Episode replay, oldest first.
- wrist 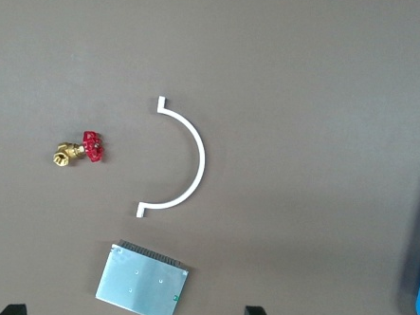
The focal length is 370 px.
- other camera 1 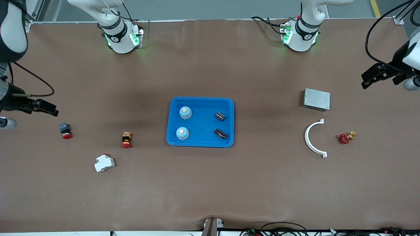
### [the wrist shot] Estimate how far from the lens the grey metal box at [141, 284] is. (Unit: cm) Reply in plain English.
59.8cm or so.

